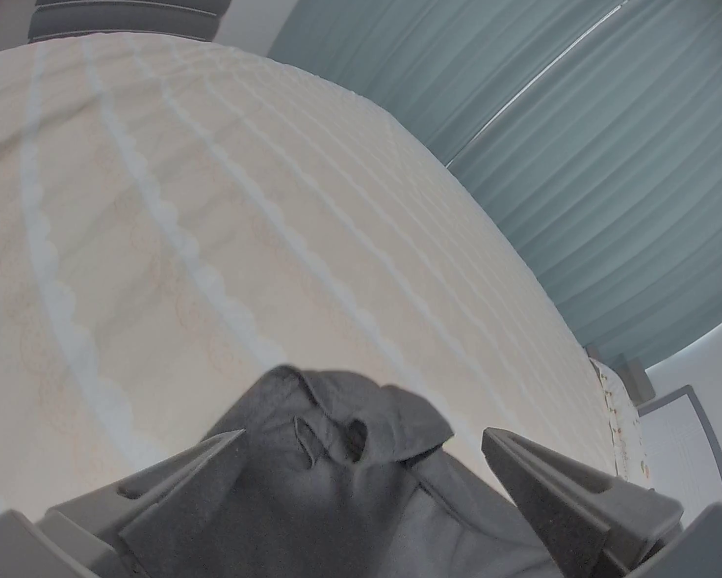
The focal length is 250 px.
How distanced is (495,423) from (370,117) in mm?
793

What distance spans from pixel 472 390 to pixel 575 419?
1.316 ft

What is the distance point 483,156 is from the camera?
1.15 metres

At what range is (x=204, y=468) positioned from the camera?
57mm

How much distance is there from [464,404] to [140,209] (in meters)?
0.27

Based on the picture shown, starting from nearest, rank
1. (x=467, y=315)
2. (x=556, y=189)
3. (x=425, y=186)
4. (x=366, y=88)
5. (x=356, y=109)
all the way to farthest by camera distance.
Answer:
(x=467, y=315), (x=425, y=186), (x=356, y=109), (x=556, y=189), (x=366, y=88)

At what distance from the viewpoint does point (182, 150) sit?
167 millimetres

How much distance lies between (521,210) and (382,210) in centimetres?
119.4

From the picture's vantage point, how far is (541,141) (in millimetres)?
971

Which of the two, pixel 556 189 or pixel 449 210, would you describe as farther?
pixel 556 189

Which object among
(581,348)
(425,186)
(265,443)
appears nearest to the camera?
(265,443)

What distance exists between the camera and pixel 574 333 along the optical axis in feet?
3.85

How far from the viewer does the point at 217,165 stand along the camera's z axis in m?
0.18

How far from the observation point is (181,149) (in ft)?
0.55

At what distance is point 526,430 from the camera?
226 mm

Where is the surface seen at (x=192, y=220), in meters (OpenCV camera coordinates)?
(-0.106, -0.045, 0.141)

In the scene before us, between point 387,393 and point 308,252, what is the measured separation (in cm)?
11.3

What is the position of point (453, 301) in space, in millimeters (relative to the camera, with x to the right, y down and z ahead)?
(105, 13, 279)

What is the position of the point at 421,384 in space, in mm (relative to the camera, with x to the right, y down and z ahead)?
(44, 69, 173)

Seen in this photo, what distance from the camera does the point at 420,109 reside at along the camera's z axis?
3.936 ft

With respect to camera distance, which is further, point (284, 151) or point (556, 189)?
point (556, 189)

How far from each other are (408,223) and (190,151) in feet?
0.85
